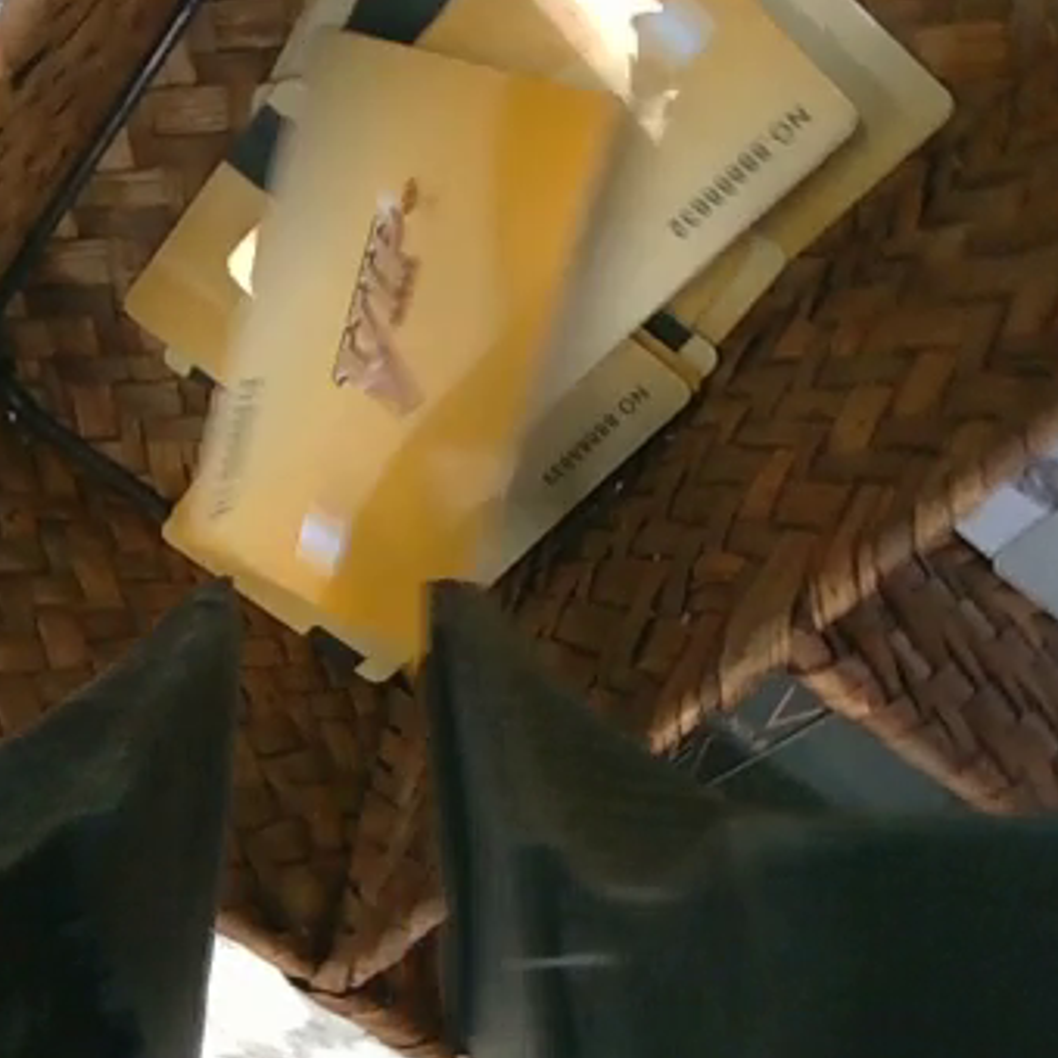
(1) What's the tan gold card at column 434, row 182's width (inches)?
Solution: ~1.9 inches
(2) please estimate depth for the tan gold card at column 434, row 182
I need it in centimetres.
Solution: ~18.8 centimetres
